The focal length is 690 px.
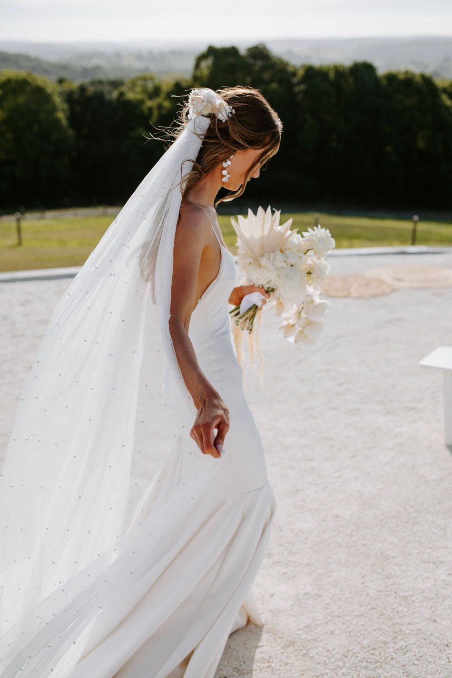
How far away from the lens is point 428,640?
315 centimetres

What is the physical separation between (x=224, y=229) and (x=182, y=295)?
727 inches

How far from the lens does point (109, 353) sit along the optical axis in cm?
277

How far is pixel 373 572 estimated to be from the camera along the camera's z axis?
12.1 ft

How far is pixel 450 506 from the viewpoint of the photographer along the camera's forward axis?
14.4ft

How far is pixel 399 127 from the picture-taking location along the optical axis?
145 ft

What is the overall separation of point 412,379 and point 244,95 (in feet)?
15.0

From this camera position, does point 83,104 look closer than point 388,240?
No

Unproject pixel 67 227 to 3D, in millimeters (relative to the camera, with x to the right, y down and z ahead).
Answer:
(-6281, -4421, 27249)

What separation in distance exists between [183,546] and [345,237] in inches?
752

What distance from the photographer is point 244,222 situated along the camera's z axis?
11.7ft

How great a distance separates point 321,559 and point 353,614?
49 cm

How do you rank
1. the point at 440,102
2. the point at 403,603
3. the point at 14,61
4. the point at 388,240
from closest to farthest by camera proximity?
the point at 403,603, the point at 388,240, the point at 440,102, the point at 14,61

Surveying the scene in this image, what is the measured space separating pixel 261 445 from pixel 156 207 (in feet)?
3.47

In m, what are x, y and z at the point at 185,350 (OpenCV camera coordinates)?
(-0.15, 0.04, 2.53)

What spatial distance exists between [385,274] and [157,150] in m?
33.7

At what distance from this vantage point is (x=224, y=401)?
113 inches

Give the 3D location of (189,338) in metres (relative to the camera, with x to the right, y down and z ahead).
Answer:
(-0.14, 0.00, 2.63)

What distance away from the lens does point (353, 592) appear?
138 inches

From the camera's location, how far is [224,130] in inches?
110

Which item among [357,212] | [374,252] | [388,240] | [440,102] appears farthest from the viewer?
[440,102]

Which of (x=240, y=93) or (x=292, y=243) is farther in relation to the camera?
(x=292, y=243)
